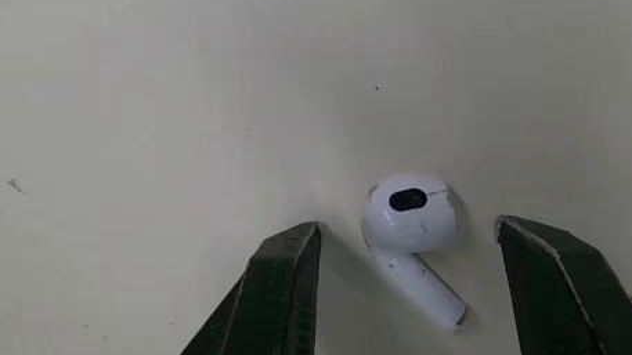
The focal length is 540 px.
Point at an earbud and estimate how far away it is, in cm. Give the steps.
Location: (410, 216)
Opposite edges: (404, 174), (419, 309)
Span in pixels = √((419 - 404)² + (309 - 174)²) = 136 px
True span ≈ 2.5 cm
Distance = focal length × true span / span in pixels = 540 × 2.5 / 136 = 9.9 cm
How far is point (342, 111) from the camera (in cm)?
10.2
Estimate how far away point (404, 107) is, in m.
0.10
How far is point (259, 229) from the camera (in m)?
0.10
